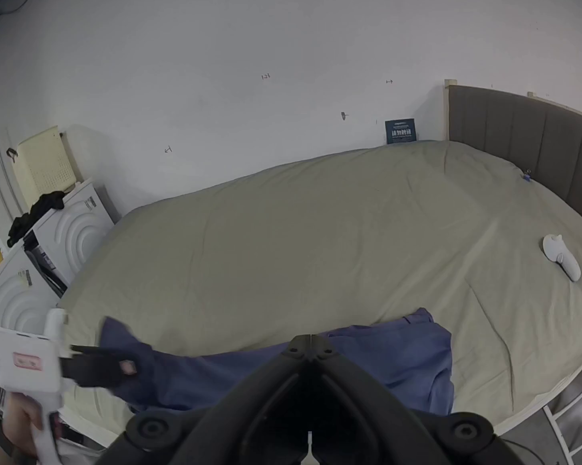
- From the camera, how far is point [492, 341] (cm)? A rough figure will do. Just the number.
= 23
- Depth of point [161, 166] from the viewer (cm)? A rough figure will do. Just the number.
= 121
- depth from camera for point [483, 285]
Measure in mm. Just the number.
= 309
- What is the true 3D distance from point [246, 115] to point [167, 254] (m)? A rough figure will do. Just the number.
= 0.79
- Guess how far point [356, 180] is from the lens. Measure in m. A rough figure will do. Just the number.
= 0.76
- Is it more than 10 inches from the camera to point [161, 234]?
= yes
